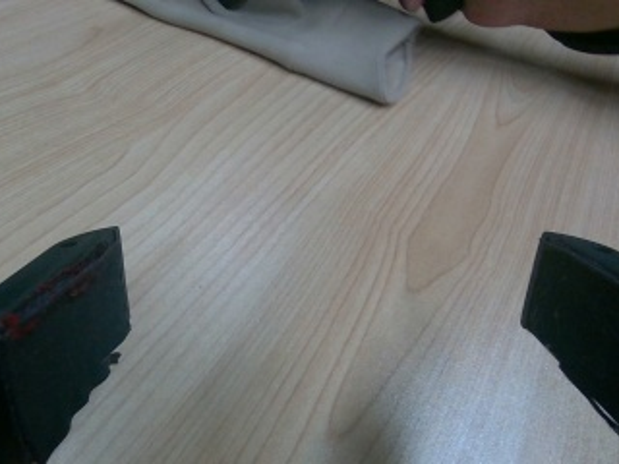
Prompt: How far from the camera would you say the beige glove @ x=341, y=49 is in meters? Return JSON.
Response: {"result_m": 0.234}

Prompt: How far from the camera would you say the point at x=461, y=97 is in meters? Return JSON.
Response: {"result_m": 0.244}

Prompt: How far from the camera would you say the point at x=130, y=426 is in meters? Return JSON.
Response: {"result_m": 0.110}

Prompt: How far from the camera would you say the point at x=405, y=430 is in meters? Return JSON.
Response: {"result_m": 0.121}

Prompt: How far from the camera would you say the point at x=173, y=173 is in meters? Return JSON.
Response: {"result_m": 0.173}

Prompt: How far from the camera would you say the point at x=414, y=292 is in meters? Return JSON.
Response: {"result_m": 0.152}

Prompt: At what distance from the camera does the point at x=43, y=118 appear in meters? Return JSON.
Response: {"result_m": 0.183}

